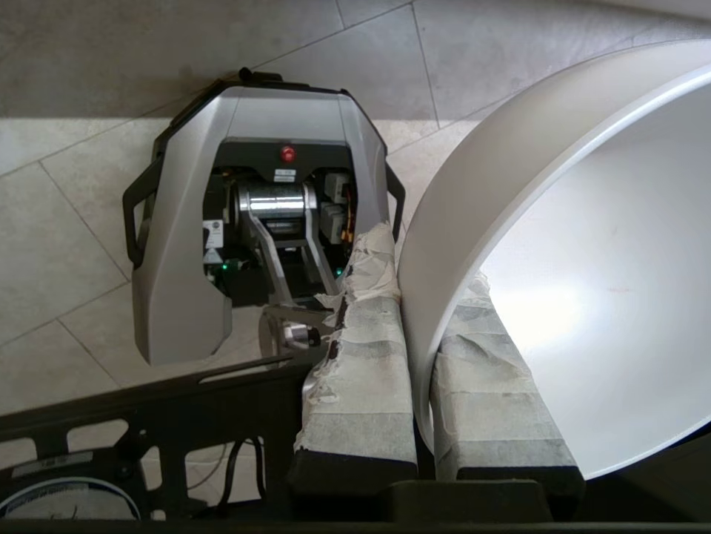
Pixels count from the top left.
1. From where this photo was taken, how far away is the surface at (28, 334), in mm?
Approx. 1127 mm
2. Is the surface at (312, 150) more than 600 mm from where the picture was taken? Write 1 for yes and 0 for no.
1
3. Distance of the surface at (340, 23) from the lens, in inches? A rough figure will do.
Approx. 43 in
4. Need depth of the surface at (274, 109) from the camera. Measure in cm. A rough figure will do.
Approx. 89 cm
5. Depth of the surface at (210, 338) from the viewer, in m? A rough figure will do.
Approx. 1.06 m
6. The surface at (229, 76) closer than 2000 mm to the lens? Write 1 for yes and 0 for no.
1
